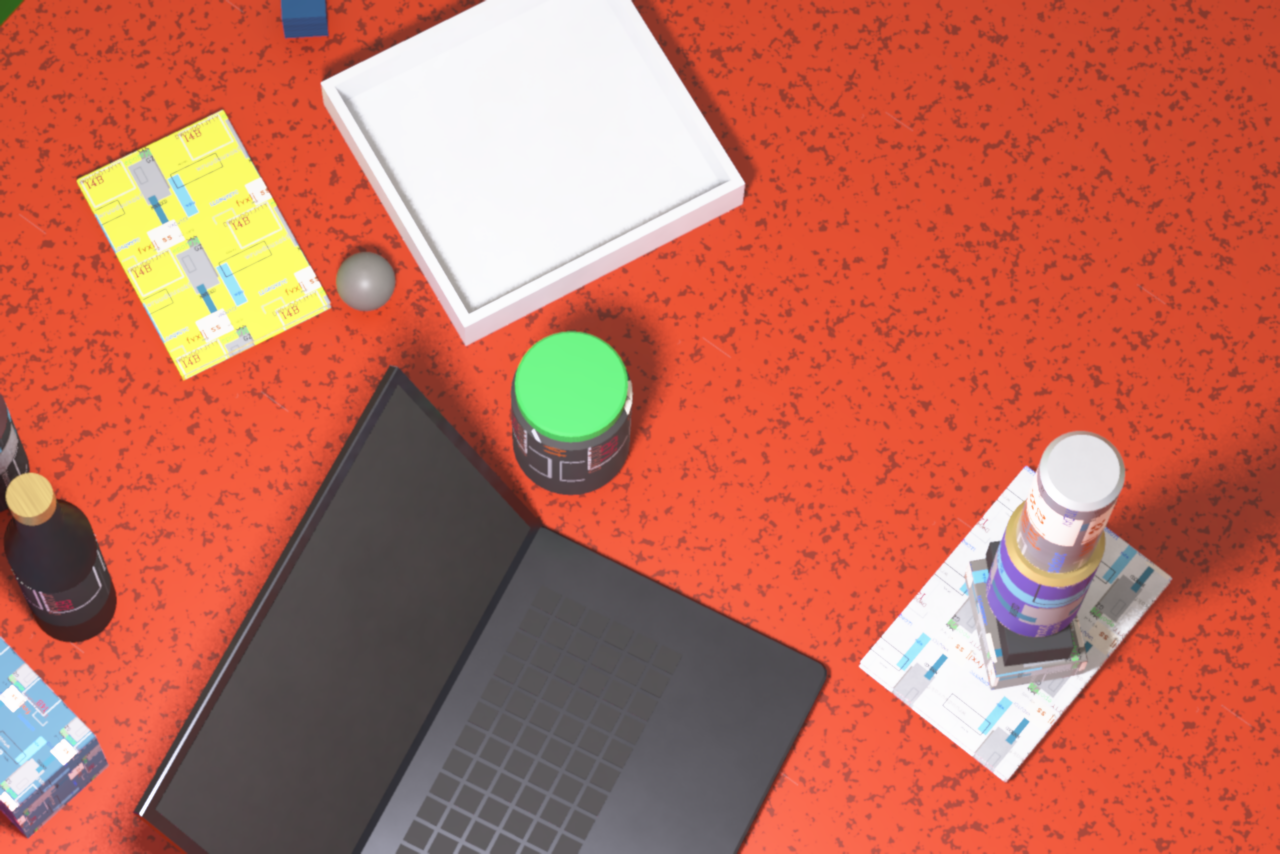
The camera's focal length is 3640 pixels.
Say the depth of the spot at pixel [460, 539]. Give it in m. Answer in JSON.
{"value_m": 2.51}
I want to know how far the book @ [203, 244] is from the camera. Give it in m. Answer in JSON.
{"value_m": 2.65}
What distance separates the ball @ [365, 281] from the camera (m)? Answer in JSON.
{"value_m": 2.61}
What's the depth to the jar @ [571, 413] (m)? Answer in JSON.
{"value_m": 2.49}
Checking: how far is the ball @ [365, 281] from the spot at pixel [1029, 137] (m)? Answer in JSON.
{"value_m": 0.51}
depth from camera for the can @ [1070, 501]
Give it in m. Answer in JSON.
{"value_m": 2.25}
What depth would a depth sensor at the camera report for the spot at pixel [269, 211] (m)? Answer in JSON.
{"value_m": 2.66}
